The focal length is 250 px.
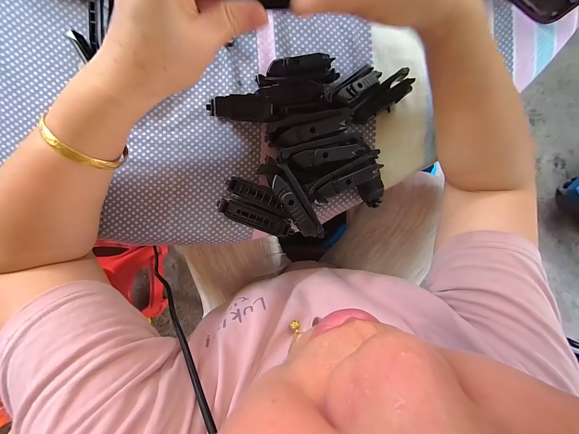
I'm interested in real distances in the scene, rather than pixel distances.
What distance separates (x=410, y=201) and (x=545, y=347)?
211 millimetres

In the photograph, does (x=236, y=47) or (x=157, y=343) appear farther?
(x=236, y=47)

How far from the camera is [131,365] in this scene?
18.4 centimetres

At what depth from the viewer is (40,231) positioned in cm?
19.2

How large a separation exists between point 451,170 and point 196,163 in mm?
272

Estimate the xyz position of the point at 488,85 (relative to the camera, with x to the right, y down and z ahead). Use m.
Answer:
(0.162, -0.107, 0.199)

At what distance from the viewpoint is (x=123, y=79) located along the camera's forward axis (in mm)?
152

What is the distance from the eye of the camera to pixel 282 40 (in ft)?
0.812

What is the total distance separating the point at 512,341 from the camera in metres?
0.187

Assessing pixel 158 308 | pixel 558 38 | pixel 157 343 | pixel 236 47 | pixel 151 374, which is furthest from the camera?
pixel 158 308

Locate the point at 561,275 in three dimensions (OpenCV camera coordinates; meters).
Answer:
(1.454, 0.311, 1.310)

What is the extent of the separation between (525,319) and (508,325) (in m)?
0.013

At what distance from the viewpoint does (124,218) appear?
25.7 cm

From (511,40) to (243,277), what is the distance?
44.4 centimetres

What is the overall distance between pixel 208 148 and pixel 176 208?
0.233 feet

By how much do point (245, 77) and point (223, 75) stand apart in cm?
2.3

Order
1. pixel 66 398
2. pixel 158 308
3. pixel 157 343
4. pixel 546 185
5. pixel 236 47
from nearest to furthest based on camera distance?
pixel 66 398 → pixel 157 343 → pixel 236 47 → pixel 158 308 → pixel 546 185

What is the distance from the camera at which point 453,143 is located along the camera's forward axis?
0.814ft

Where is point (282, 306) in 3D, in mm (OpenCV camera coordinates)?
(-9, 109, 299)

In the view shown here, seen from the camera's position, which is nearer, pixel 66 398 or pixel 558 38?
pixel 66 398

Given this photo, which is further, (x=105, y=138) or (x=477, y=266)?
(x=477, y=266)

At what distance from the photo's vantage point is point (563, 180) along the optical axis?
119.8cm

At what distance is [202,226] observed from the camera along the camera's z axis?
26.3 cm
